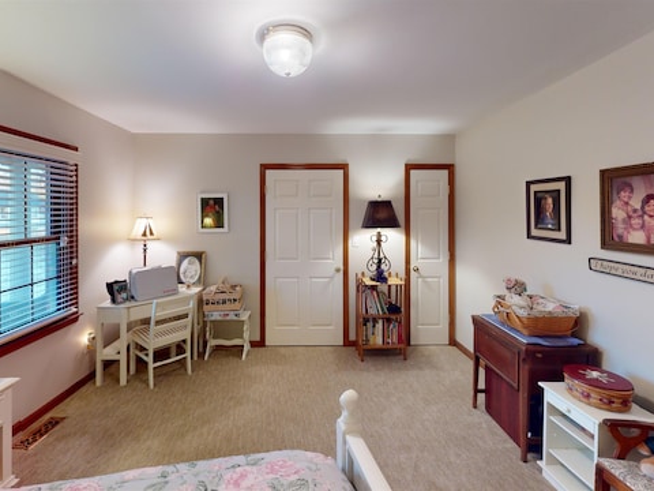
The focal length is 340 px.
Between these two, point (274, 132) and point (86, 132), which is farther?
point (274, 132)

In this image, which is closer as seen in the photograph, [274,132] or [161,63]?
[161,63]

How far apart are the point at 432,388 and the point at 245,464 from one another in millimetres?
2214

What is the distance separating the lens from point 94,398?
2.62 m

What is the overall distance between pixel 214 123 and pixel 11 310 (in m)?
2.26

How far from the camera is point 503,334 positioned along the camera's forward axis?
2.34 meters

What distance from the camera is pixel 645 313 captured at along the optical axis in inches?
75.2

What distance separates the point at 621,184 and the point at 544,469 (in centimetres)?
166

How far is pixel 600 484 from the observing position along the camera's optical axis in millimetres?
1602

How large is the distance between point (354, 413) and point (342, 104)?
2.35m

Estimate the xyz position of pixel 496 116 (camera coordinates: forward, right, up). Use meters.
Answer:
(3.20, 1.52, 1.17)

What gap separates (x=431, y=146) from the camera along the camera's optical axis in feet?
12.9

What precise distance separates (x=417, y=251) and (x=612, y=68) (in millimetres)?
2256

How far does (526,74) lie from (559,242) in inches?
45.4

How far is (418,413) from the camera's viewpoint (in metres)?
2.59

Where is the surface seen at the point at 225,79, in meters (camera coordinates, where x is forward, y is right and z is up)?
(2.27, -0.70, 1.12)

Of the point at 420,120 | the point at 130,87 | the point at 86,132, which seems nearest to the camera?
the point at 130,87

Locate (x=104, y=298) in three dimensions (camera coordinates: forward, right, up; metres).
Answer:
(3.16, -2.17, -0.51)

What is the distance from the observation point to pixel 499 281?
318cm

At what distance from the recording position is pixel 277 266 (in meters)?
3.85

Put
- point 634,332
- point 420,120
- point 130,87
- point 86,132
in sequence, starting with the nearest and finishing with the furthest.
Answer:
point 634,332, point 130,87, point 86,132, point 420,120

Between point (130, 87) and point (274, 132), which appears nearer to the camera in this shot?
point (130, 87)

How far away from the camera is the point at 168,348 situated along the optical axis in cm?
352
